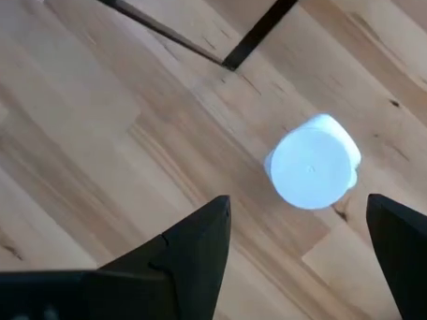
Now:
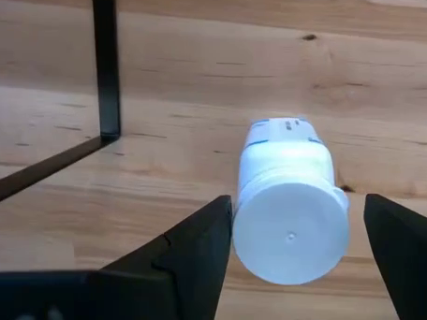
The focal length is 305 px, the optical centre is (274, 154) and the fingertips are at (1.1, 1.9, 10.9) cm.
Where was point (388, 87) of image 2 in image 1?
[419, 171]
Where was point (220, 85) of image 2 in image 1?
[319, 88]
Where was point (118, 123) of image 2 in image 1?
[239, 62]
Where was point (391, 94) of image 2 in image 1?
[418, 177]
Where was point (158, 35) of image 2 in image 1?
[307, 32]
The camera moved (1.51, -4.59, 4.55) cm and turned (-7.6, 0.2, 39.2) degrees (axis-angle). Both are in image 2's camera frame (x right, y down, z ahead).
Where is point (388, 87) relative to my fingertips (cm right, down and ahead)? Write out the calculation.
Match in image 1: (419, 171)
Lens distortion: small
Corrected for the turn = (419, 171) rotated by (7.6, -0.2, -39.2) degrees = (385, 36)
Shift in y = 36 - 87 = -51 px
Pixels from centre = 36 - 154 = -118 px
Depth = (focal length × move down - pixels from centre × move ahead) / shift = (305 × (-4.59) - (-118) × 4.55) / (-51) = (-1399.95 - (-536.9)) / (-51) = -863.05 / (-51) = 16.9 cm
Right of the camera = (x - centre x) × depth / focal length = (388 - 274) × 16.9 / 305 = 6.3 cm
Down from the camera = (y - centre y) × depth / focal length = (87 - 154) × 16.9 / 305 = -3.7 cm
Offset = (right, down, depth) - fingertips = (6.3, -3.7, 16.9) - (1.1, 1.9, 10.9) = (5.2, -5.6, 6.0) cm
Between the fingers? no
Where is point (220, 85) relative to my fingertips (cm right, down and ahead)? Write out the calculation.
Match in image 1: (319, 88)
Lens distortion: small
Corrected for the turn = (319, 88) rotated by (7.6, -0.2, -39.2) degrees = (252, 33)
Shift in y = 33 - 85 = -52 px
Pixels from centre = 33 - 154 = -121 px
Depth = (focal length × move down - pixels from centre × move ahead) / shift = (305 × (-4.59) - (-121) × 4.55) / (-52) = (-1399.95 - (-550.55)) / (-52) = -849.4 / (-52) = 16.3 cm
Right of the camera = (x - centre x) × depth / focal length = (220 - 274) × 16.3 / 305 = -2.9 cm
Down from the camera = (y - centre y) × depth / focal length = (85 - 154) × 16.3 / 305 = -3.7 cm
Offset = (right, down, depth) - fingertips = (-2.9, -3.7, 16.3) - (1.1, 1.9, 10.9) = (-4.0, -5.6, 5.4) cm
Between the fingers? no
